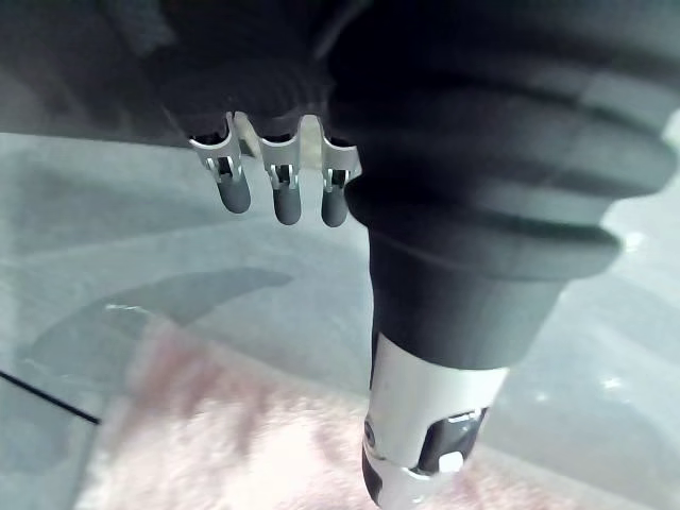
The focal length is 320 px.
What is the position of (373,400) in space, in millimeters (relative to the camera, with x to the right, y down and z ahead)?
(6, 35, 83)

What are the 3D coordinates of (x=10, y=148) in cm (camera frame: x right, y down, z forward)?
(-35.5, -12.3, 32.9)

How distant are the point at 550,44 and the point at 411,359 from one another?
0.055 metres

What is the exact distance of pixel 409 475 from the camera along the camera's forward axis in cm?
8.3

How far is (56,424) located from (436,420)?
0.929 ft

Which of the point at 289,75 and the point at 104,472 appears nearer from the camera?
the point at 289,75

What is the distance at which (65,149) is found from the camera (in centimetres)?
30.6

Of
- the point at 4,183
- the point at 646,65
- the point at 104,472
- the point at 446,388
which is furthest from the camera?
the point at 4,183

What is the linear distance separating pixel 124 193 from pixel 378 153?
0.295 metres

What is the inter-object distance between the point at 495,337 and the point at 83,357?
287mm

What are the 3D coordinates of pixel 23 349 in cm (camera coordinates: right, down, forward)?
(-25.6, 6.6, 24.9)

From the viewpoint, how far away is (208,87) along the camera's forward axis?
0.078m

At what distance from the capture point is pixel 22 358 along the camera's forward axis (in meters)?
0.246

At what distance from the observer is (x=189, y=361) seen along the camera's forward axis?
0.210 m

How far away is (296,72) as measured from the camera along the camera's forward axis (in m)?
0.065

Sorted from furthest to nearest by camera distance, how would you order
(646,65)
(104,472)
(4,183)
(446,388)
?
(4,183)
(104,472)
(446,388)
(646,65)

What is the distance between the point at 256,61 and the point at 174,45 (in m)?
0.021

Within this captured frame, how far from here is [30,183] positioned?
30.5 cm

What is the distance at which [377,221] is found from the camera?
58 millimetres

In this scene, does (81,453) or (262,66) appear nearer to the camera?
(262,66)

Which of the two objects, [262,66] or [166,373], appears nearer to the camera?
[262,66]

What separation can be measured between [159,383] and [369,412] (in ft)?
0.606

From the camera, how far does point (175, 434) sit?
0.198 metres
